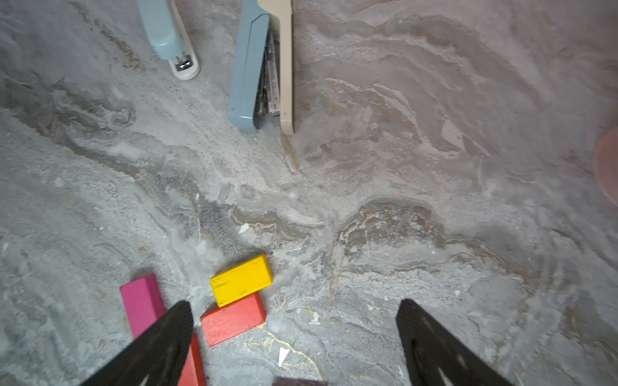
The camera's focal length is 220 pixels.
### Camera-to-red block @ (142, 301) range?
The red block @ (142, 301) sits 21.9cm from the camera.

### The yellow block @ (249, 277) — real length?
From one end to the other, the yellow block @ (249, 277) is roughly 6.0cm.

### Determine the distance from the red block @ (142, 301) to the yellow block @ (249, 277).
distance from the red block @ (142, 301) to the yellow block @ (249, 277) is roughly 11.0cm

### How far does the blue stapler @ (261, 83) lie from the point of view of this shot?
The distance from the camera to the blue stapler @ (261, 83) is 22.2cm.

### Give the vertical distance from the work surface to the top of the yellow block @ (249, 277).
Measured up from the work surface, the highest point of the yellow block @ (249, 277) is at 1.5cm.

